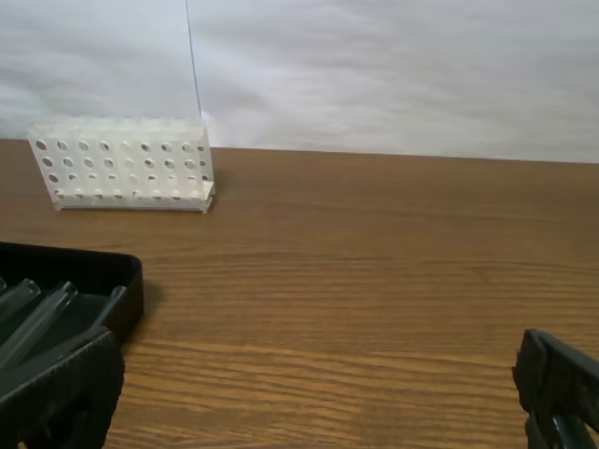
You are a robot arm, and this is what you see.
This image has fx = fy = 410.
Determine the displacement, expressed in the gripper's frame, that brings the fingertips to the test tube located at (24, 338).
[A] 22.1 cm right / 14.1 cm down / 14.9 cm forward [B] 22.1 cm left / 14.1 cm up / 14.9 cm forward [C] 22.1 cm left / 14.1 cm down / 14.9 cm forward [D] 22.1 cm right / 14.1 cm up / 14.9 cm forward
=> C
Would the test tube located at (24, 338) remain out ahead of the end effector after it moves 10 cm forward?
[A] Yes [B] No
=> A
